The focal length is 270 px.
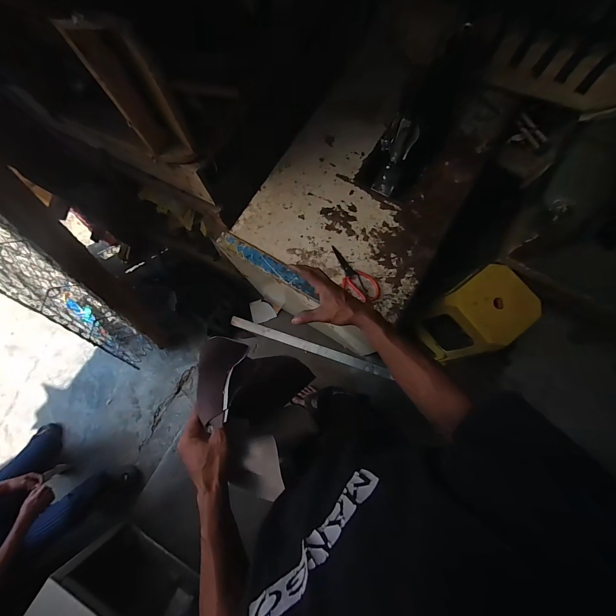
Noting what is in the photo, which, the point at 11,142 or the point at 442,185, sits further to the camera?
the point at 11,142

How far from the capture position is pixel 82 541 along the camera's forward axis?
3.757ft

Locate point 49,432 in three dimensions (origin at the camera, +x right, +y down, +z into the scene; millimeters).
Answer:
(-1300, 627, 1383)

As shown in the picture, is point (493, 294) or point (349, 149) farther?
point (493, 294)

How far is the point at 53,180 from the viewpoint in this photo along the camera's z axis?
1225mm

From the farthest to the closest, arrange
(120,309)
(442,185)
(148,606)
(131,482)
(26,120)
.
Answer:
(120,309) > (131,482) > (26,120) > (148,606) > (442,185)

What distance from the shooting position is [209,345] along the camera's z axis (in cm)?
53.9

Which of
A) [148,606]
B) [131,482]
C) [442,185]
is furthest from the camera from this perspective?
[131,482]

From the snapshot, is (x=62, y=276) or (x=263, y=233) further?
(x=62, y=276)

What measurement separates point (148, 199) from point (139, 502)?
1.45 metres

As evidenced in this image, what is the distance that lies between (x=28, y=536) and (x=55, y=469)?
43.8 centimetres

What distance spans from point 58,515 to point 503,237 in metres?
2.13

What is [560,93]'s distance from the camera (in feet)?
2.72

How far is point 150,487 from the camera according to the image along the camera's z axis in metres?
1.38

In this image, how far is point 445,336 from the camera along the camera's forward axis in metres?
1.22

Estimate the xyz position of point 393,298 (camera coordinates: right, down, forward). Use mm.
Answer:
(241, -25, 771)

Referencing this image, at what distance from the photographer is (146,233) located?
1498 mm

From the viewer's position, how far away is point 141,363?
59.81 inches

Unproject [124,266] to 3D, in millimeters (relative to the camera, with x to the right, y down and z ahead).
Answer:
(-1149, -263, 1719)

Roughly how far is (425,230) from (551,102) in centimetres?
58.5

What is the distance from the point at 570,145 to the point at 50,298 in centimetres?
182.8

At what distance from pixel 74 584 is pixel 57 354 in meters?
1.10

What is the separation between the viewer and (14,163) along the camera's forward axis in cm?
112.2
